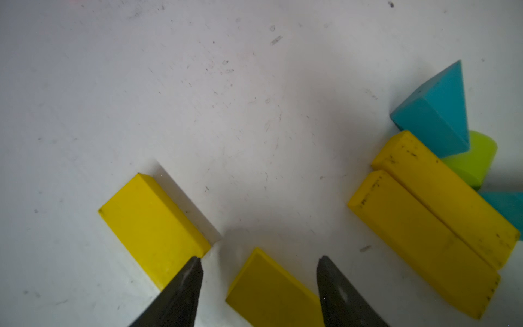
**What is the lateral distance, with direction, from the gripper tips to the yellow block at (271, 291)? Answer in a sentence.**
Relative to the jaws, the side-to-side position of the yellow block at (271, 291) is 0.6 centimeters right.

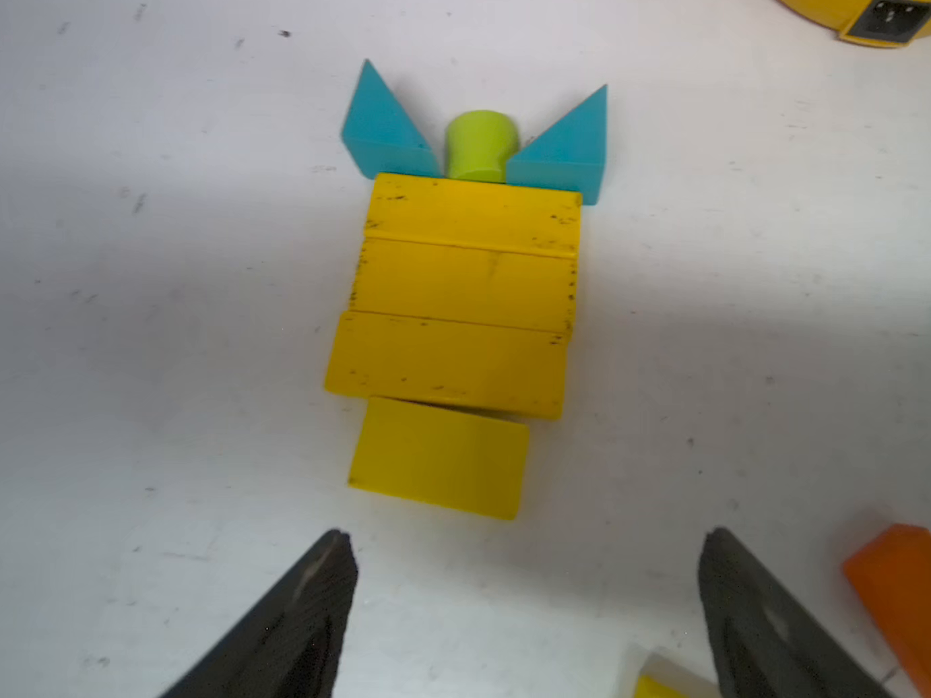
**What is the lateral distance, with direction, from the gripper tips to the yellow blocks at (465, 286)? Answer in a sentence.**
Relative to the jaws, the side-to-side position of the yellow blocks at (465, 286) is 2.5 centimeters left.

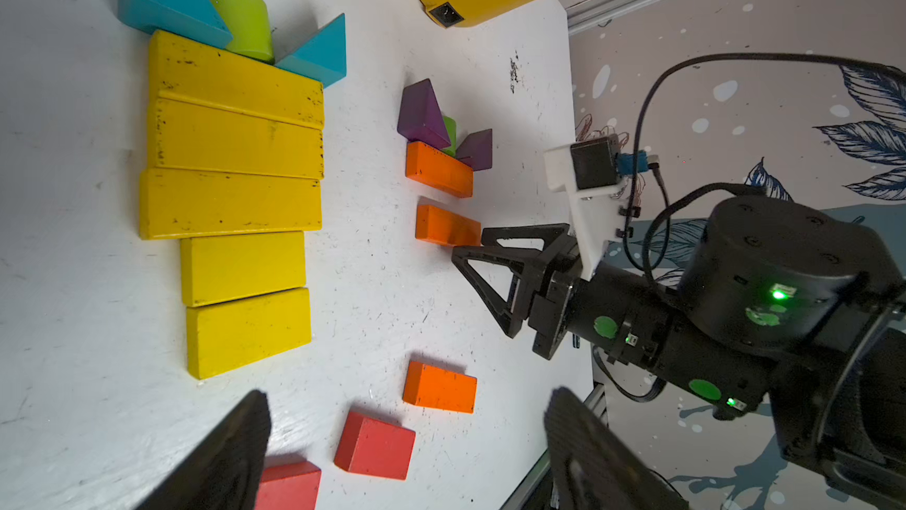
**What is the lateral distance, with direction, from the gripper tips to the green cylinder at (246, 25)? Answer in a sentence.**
Relative to the jaws, the side-to-side position of the green cylinder at (246, 25) is 8.6 centimeters left.

